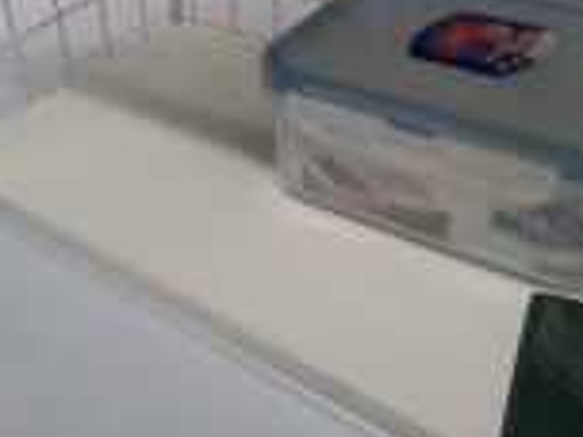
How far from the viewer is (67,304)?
0.282 metres

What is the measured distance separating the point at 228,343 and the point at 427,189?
0.249ft

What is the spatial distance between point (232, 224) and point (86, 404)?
85 mm

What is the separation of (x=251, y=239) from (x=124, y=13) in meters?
0.231

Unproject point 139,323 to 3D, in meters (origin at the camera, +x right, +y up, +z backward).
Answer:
(-0.051, -0.035, -0.276)

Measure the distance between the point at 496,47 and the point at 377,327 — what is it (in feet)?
0.312

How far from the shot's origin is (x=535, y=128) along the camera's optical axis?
246 mm

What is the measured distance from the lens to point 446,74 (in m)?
0.272

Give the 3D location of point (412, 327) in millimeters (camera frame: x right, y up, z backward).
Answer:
(34, -33, -258)

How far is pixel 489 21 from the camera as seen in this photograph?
297 mm

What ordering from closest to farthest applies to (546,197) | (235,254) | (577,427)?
(577,427) → (546,197) → (235,254)

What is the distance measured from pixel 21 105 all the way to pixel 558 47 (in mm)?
237

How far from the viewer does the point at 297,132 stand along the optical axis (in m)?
0.284

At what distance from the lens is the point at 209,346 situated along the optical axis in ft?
0.877

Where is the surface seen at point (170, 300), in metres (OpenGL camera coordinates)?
(-0.040, -0.027, -0.274)

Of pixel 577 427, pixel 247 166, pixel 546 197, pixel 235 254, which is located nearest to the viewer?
pixel 577 427

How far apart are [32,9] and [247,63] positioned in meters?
0.171

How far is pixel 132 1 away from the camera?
48.2 cm

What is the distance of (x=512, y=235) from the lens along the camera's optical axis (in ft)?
0.869

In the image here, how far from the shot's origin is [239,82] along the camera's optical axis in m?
0.379

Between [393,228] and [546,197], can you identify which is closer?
[546,197]

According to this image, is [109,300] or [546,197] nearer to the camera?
[546,197]
